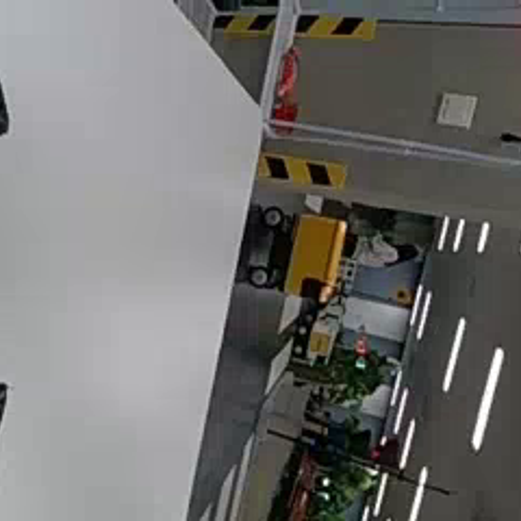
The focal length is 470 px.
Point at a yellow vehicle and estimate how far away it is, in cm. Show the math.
Pixel: (298, 270)
Endpoints: (289, 295), (304, 216)
Span in the image = sqrt((304 - 289)**2 + (295 - 216)**2) = 80 px
Real span ~ 70.3 cm
Distance = focal length * real span / span in the image = 470 * 70.3 / 80 = 413.0 cm
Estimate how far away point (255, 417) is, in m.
6.119
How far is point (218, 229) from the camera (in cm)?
52.3
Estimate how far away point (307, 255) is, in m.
4.085
